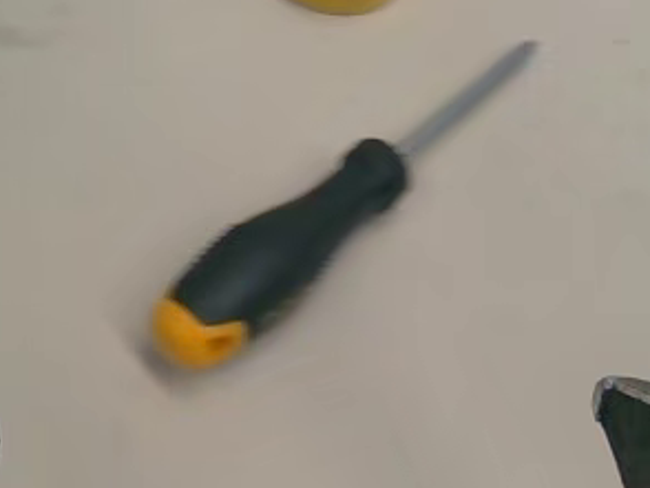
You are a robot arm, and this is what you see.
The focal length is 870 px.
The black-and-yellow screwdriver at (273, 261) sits 214 mm from the camera.
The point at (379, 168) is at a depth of 238 mm.
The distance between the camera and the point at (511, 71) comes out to 282 mm.
